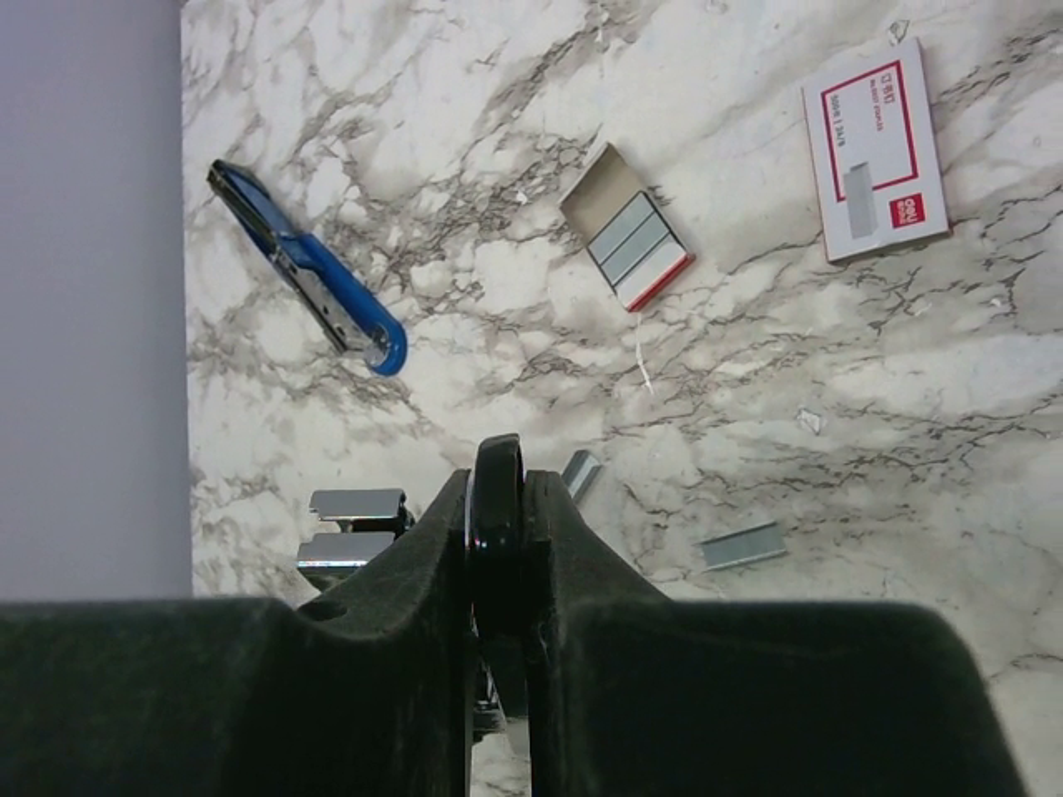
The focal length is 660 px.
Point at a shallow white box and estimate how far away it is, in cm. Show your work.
Location: (876, 166)
Edge pixels: (858, 64), (888, 244)
Apparent span = sqrt((888 - 858)**2 + (244 - 64)**2) = 182 px
True span ~ 6.7 cm
Depth = focal length * true span / apparent span = 660 * 6.7 / 182 = 24.3 cm
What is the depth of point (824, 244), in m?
0.241
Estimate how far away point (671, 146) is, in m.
0.293
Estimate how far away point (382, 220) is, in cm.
43.5
